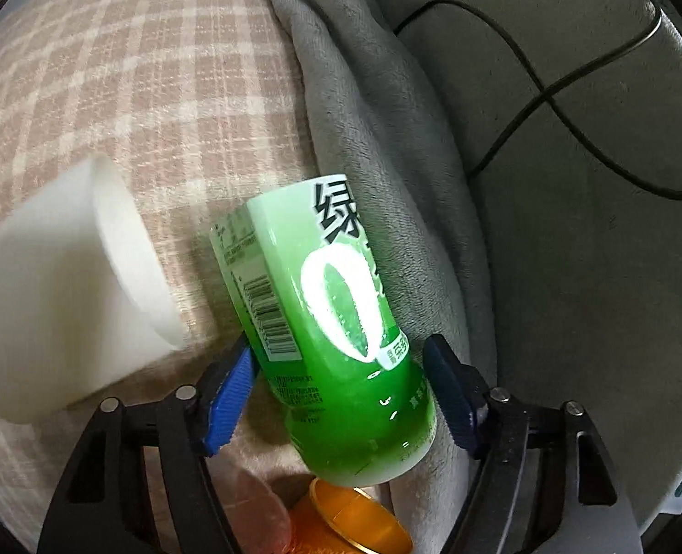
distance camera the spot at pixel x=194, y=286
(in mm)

roughly 111 mm

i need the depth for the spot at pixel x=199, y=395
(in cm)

roughly 7.2 cm

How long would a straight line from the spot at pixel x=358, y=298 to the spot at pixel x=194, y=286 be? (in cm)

roughly 7.3 cm

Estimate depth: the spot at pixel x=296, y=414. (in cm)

roughly 9.1 cm

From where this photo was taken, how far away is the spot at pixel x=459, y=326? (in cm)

roughly 11.2 cm

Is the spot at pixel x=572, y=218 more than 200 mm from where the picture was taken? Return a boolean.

false

